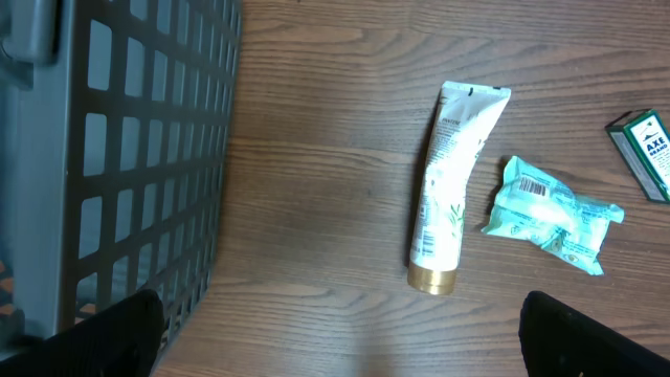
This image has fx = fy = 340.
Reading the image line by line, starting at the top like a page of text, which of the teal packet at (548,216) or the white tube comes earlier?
The white tube.
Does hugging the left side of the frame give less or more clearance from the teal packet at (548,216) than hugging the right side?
More.
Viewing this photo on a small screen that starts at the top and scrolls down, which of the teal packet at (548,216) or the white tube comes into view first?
The white tube.
